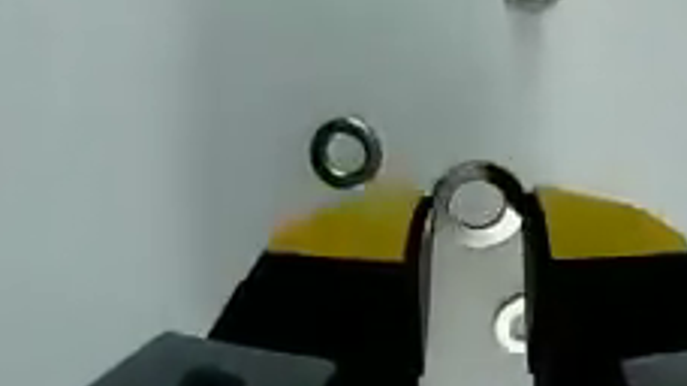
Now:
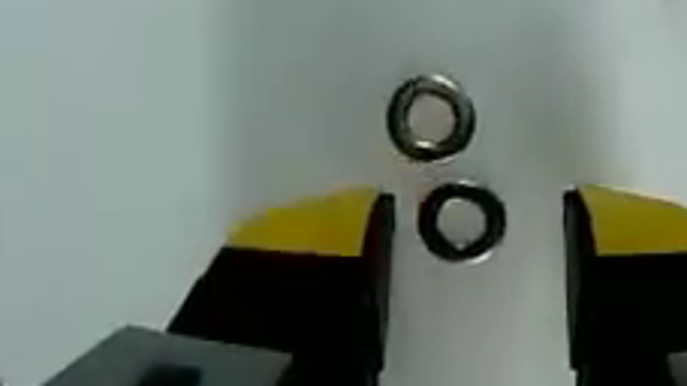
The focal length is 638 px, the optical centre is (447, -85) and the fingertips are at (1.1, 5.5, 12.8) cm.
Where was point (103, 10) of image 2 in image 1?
[76, 43]
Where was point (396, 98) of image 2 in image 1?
[318, 135]
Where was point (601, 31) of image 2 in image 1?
[478, 80]
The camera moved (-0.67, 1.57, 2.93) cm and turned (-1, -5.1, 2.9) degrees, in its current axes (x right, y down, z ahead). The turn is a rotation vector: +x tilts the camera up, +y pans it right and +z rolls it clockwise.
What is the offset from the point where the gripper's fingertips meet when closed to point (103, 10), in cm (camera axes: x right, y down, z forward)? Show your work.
Same point in image 1: (76, 43)
Lens distortion: too large to triangulate
Estimated depth ~ 14.5 cm
Right of the camera ~ -8.8 cm
Down from the camera ~ 2.4 cm
From the fingertips = (right, down, depth) - fingertips = (-8.8, 2.4, 14.5) - (1.1, 5.5, 12.8) = (-9.9, -3.1, 1.7) cm
Between the fingers? no
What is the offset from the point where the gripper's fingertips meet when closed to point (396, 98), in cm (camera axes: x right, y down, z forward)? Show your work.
Same point in image 1: (318, 135)
Lens distortion: too large to triangulate
Estimated depth ~ 13.5 cm
Right of the camera = (x - centre x) * depth / focal length = (396 - 447) * 13.5 / 638 = -1.1 cm
Down from the camera = (y - centre y) * depth / focal length = (98 - (-85)) * 13.5 / 638 = 3.9 cm
From the fingertips = (right, down, depth) - fingertips = (-1.1, 3.9, 13.5) - (1.1, 5.5, 12.8) = (-2.2, -1.6, 0.7) cm
Between the fingers? maybe
